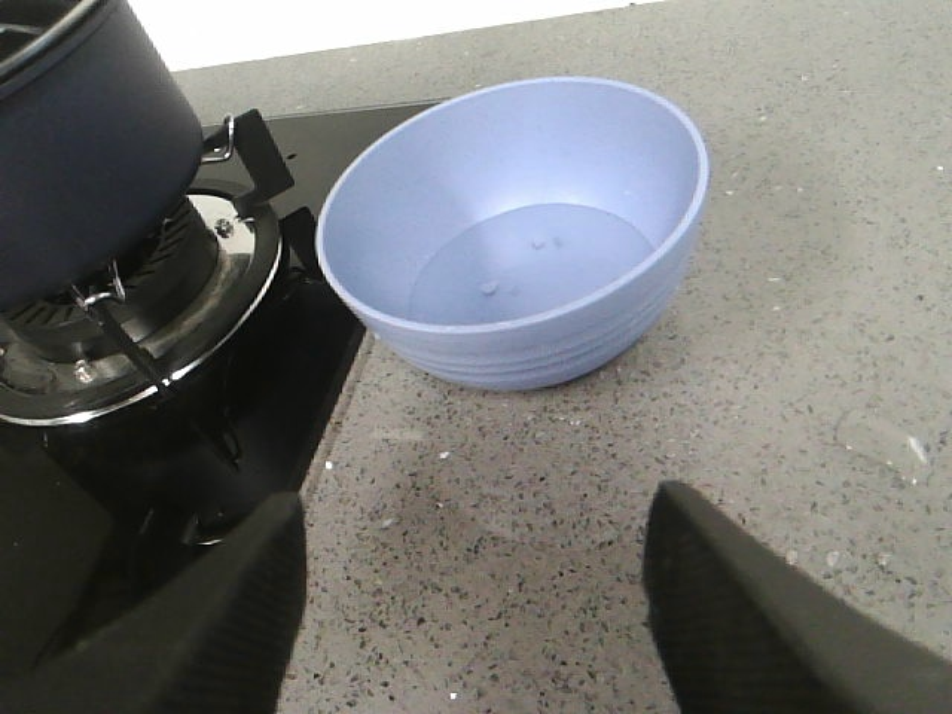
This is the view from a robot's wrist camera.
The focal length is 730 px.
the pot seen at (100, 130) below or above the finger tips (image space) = above
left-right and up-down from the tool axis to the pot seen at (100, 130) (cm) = left by 15, up by 5
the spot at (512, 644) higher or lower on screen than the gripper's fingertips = lower
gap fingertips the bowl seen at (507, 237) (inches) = 10
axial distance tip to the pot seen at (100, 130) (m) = 0.21
